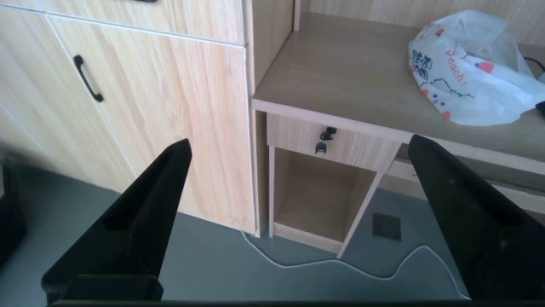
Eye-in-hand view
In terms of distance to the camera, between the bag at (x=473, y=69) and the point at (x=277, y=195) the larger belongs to the point at (x=277, y=195).
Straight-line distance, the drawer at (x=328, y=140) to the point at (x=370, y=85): 150 mm.
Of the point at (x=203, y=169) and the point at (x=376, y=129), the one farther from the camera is the point at (x=203, y=169).
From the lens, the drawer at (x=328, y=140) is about 557 mm away.
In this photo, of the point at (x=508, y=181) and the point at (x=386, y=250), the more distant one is the point at (x=386, y=250).
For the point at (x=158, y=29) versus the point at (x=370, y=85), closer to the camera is the point at (x=158, y=29).
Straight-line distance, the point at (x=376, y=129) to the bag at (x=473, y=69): 189 mm.
